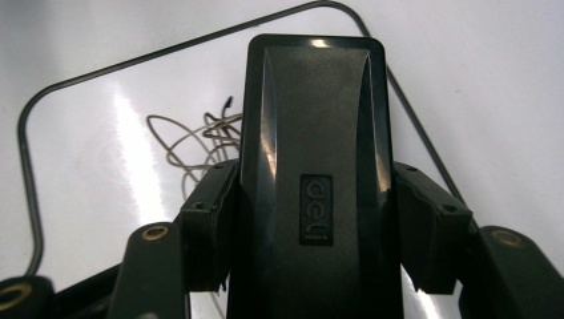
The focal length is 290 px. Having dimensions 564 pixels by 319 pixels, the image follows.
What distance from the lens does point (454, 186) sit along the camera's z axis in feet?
0.40

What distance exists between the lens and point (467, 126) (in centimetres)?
13.1

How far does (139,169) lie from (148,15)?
8.2 centimetres

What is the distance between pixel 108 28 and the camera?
14.3 cm

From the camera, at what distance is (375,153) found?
81 mm

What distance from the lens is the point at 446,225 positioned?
0.06 meters

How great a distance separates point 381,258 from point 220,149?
7.7cm

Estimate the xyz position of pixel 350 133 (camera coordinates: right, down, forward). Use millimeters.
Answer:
(20, -7, 82)

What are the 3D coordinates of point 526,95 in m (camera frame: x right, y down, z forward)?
(0.116, -0.030, 0.136)

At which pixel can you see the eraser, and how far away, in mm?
[313, 120], 83 mm

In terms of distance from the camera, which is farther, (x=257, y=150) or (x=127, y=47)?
(x=127, y=47)

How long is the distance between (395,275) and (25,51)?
0.609 feet

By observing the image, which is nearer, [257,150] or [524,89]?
[257,150]

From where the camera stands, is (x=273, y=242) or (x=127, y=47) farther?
(x=127, y=47)

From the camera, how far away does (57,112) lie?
0.419 feet

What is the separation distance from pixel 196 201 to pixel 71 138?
0.09 metres

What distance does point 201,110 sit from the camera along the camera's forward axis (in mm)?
128

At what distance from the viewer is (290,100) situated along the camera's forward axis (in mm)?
85
